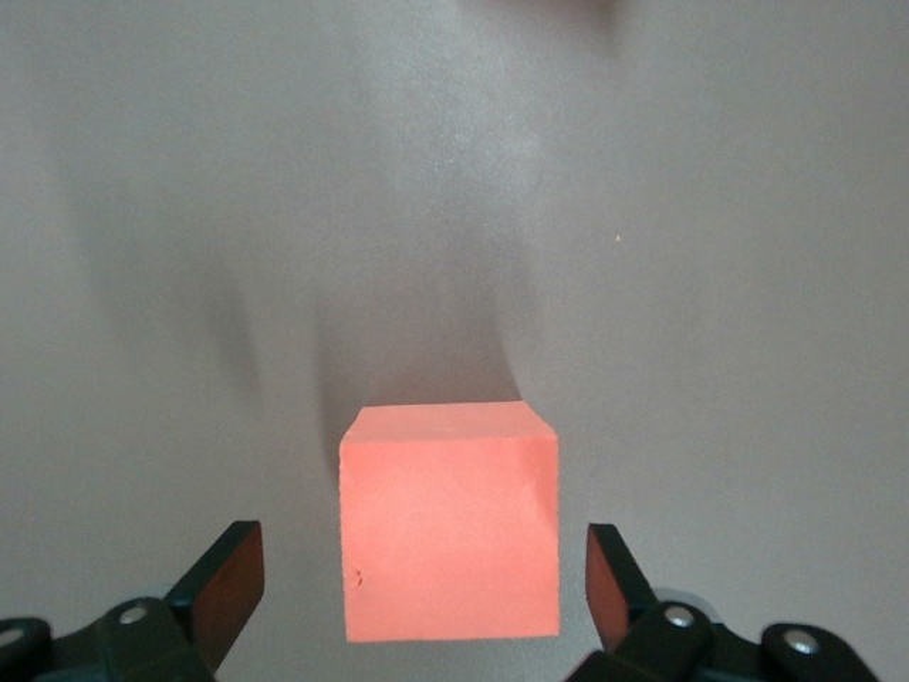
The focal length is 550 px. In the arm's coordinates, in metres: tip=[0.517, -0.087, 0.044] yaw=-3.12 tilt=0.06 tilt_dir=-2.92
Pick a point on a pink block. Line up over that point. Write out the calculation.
Pink block: pixel (449, 486)
Going straight down, the gripper lands at: (424, 555)
Offset right in the picture ≈ 0.008 m
Offset up in the picture ≈ 0.023 m
Picture right, in the arm's axes = (cos(yaw), sin(yaw)) = (cos(-3.12), sin(-3.12)) = (-1.000, -0.022)
Picture up, in the arm's axes = (-sin(yaw), cos(yaw)) = (0.022, -1.000)
Move = offset right × picture right + offset up × picture up = 0.008 × (-1.000, -0.022) + 0.023 × (0.022, -1.000) = (-0.007, -0.023) m
Target = tip + move = (0.517, -0.087) + (-0.007, -0.023) = (0.510, -0.110) m
Distance to move = √((-0.007)² + (-0.023)²) = 0.024 m
Lined up already (within 0.02 m)? 0.024 ≥ 0.02, so no
